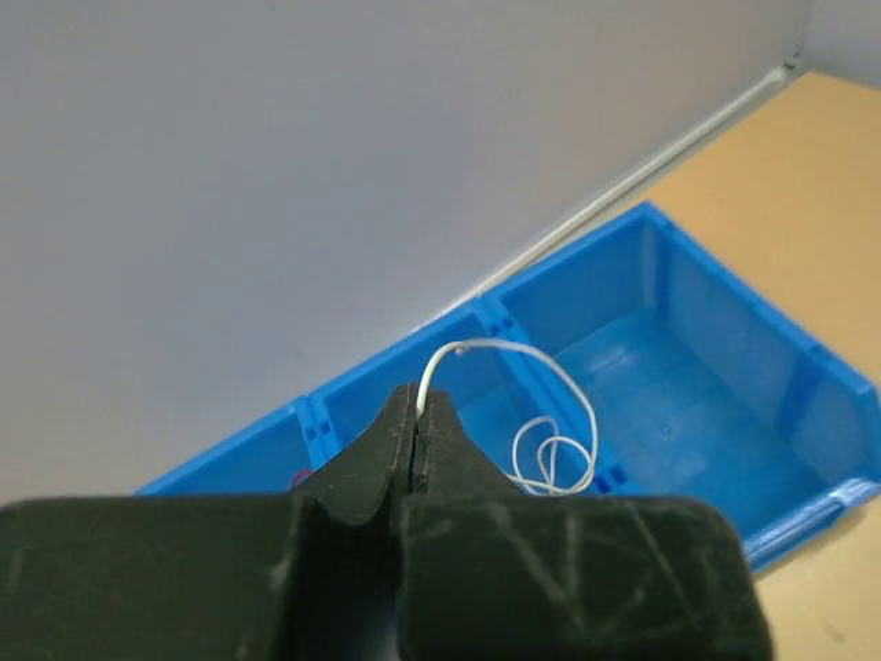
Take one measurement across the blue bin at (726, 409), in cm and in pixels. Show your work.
Real span ≈ 24.8 cm
Edge pixels: (539, 263), (843, 510)
Apparent span = sqrt((843 - 539)^2 + (510 - 263)^2) = 392 px
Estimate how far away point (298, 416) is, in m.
0.400
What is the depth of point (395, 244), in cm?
49.2
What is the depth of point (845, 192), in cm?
50.1
